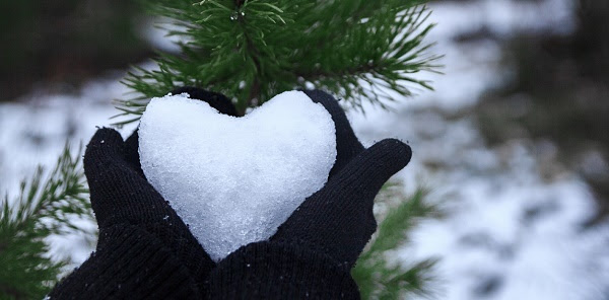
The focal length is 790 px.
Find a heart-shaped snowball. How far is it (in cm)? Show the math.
Location: (237, 164)
Edges: (143, 170), (334, 158)
Apparent span = sqrt((334 - 143)^2 + (170 - 158)^2) = 191 px
Actual span ≈ 12.0 cm
Depth = focal length * actual span / apparent span = 790 * 12.0 / 191 = 49.6 cm
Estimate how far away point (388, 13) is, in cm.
53.6
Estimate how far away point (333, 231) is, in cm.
49.8
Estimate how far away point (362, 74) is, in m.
0.560
